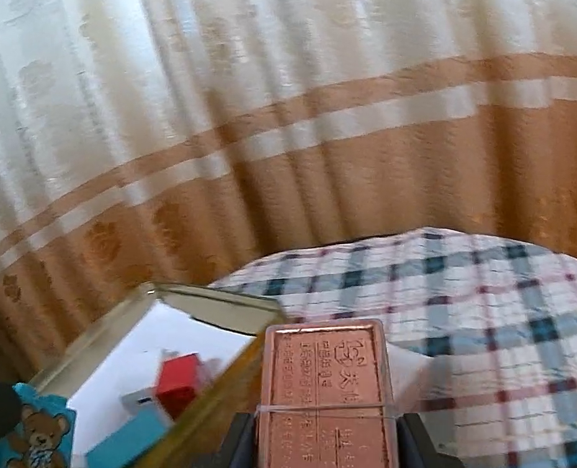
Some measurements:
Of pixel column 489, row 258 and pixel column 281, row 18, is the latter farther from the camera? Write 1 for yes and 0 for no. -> 1
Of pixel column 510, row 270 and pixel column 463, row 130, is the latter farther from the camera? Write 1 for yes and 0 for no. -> 1
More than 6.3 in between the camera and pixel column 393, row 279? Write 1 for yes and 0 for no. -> 1
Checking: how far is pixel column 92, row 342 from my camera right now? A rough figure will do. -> 13 in.
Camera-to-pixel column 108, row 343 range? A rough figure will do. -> Approximately 14 in.
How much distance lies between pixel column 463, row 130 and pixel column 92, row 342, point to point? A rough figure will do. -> It comes to 17 in.
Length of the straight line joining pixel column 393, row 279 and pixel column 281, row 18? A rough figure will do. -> It comes to 13 in.
